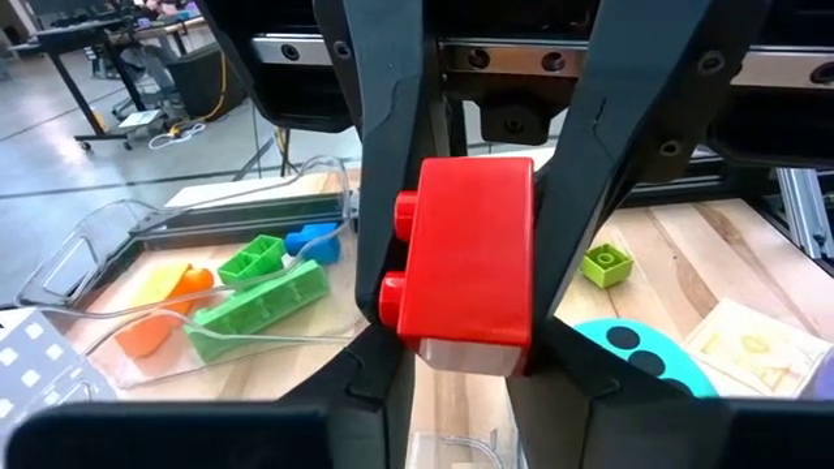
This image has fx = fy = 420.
**Question:** Estimate the red brick located at (471,261)'s real width, not how big it looks in the image. Answer in millimetres. A rough figure will do. Digits only.
**Answer:** 20

**Question:** How big is the red brick located at (471,261) along its longest side in millimetres? A rough figure will do. Digits only.
**Answer:** 38

